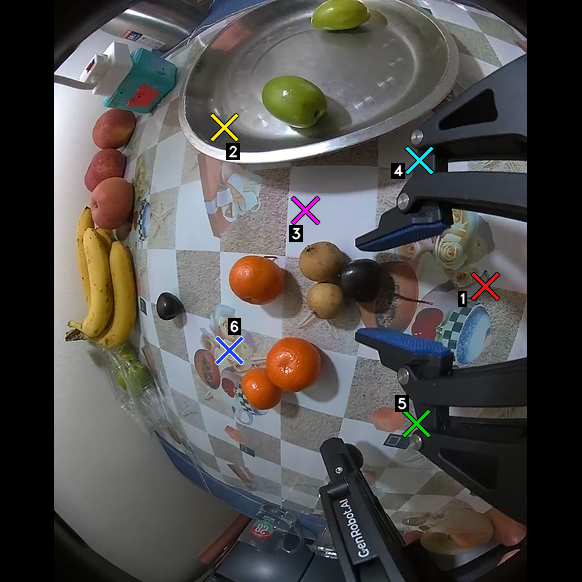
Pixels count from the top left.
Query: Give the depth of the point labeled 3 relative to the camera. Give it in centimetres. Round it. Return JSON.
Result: {"estimate_cm": 15}
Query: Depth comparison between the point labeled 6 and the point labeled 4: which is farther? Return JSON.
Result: {"estimate": "point labeled 6"}
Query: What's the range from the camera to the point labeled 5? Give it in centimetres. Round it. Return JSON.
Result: {"estimate_cm": 15}
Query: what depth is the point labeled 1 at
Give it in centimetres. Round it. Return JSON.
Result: {"estimate_cm": 11}
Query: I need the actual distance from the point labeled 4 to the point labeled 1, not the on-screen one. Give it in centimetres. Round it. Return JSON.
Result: {"estimate_cm": 10}
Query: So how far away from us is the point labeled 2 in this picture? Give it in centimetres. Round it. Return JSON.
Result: {"estimate_cm": 14}
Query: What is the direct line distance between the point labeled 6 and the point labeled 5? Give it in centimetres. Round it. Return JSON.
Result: {"estimate_cm": 19}
